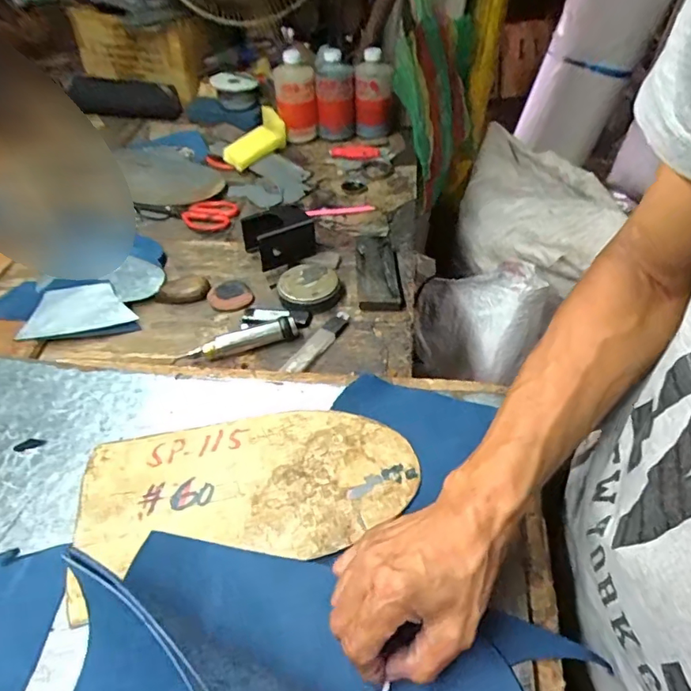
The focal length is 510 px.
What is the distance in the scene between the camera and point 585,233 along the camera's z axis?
984 millimetres

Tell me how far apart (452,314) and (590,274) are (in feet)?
1.87

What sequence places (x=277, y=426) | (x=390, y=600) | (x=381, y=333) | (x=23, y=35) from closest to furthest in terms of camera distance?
1. (x=390, y=600)
2. (x=277, y=426)
3. (x=381, y=333)
4. (x=23, y=35)

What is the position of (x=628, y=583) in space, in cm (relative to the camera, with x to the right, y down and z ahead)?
(16.1, 13.5, 29.1)

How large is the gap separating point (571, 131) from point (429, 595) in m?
1.91

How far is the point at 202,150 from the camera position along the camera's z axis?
3.071 feet

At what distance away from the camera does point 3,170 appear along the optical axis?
815 mm

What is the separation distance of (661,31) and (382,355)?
5.892ft

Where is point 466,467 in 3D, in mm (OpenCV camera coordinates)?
(85, 85, 357)

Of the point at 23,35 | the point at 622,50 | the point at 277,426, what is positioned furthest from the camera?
the point at 622,50

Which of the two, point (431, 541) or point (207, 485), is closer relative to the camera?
point (431, 541)

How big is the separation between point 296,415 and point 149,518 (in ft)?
0.49

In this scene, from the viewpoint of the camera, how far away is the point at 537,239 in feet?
3.40

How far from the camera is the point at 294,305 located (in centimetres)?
61.9

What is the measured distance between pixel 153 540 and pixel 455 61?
1014 mm

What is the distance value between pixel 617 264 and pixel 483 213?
2.617ft

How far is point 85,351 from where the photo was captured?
597mm

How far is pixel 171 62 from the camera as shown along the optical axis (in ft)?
3.38

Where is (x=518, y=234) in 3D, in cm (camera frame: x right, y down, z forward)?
(35.7, -22.9, 105.9)

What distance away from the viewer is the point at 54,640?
0.36 metres

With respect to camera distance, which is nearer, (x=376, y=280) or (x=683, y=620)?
(x=683, y=620)

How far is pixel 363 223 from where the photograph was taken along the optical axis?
0.82 m

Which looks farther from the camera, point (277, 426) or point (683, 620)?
point (277, 426)
